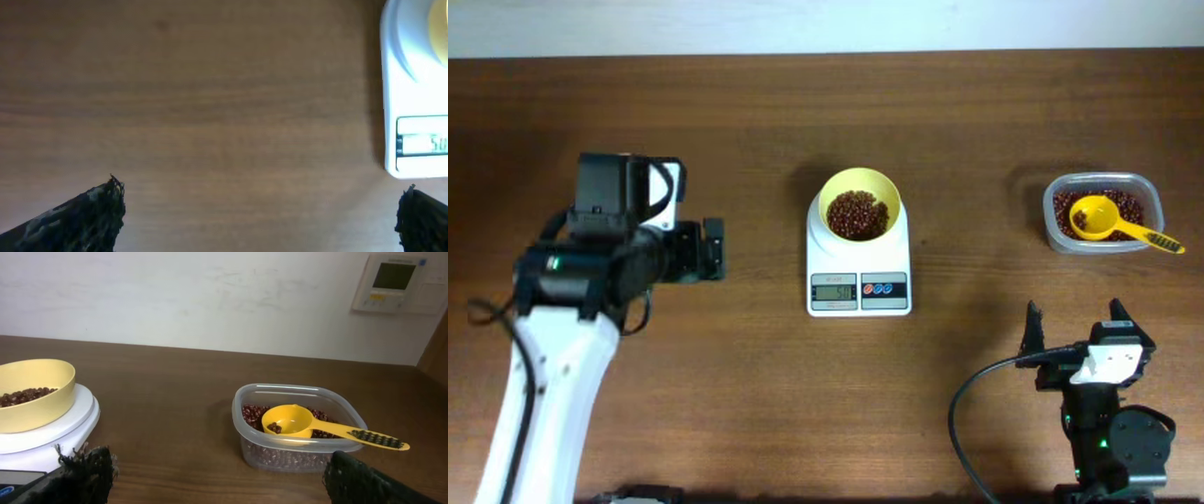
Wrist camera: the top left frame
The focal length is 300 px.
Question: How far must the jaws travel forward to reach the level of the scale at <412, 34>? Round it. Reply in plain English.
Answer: Ignoring sideways offset, the scale at <412, 34> is ahead of the fingertips along the approach axis by 21cm.

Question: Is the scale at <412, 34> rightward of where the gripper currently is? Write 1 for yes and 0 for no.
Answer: 1

